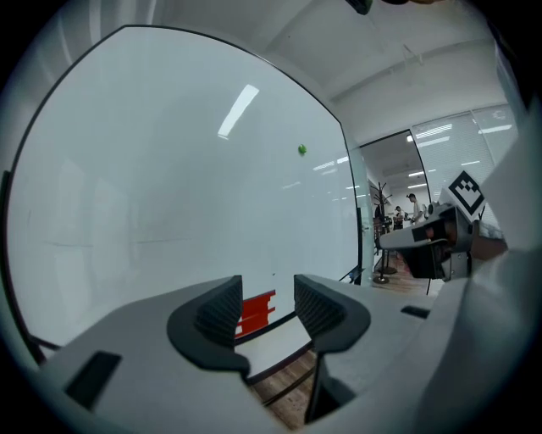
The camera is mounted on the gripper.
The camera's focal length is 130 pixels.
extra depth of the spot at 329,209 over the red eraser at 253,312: 20.6 cm
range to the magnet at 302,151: 36.6 cm
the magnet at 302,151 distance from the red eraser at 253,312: 44.1 cm
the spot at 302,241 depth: 32.8 cm
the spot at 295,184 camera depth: 33.4 cm
